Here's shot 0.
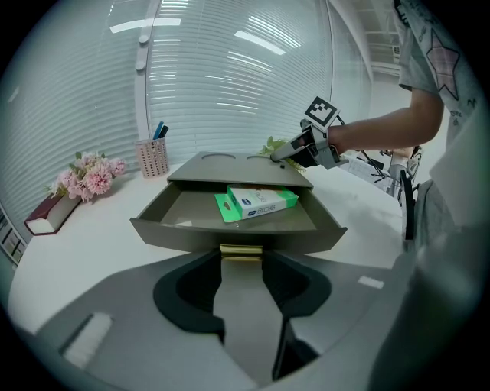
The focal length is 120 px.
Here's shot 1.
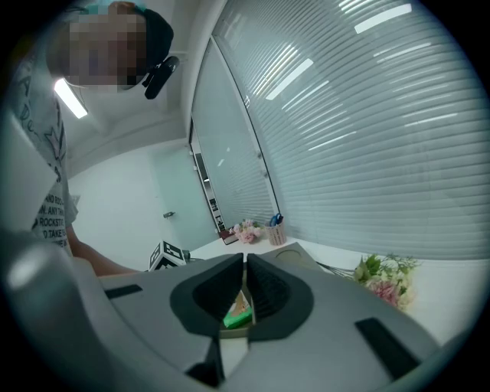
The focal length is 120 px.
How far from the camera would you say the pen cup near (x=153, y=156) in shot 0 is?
Maybe 234 millimetres.
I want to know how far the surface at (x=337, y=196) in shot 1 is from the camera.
About 317 millimetres.
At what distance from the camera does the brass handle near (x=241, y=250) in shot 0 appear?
97 millimetres.
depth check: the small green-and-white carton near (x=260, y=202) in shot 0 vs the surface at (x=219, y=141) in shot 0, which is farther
The more distant is the surface at (x=219, y=141) in shot 0.
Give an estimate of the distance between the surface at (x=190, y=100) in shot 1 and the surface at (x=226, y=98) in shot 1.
I get 1066 millimetres.
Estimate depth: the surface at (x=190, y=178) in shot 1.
About 2074 millimetres from the camera.
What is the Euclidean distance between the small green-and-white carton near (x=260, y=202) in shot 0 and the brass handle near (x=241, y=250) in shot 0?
Roughly 66 millimetres.
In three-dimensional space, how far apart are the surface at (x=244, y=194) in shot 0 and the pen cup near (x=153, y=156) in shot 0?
Approximately 257 millimetres.
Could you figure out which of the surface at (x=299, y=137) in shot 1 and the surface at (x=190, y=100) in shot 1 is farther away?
The surface at (x=190, y=100) in shot 1 lies farther out.
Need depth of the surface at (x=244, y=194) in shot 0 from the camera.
152 millimetres, roughly.
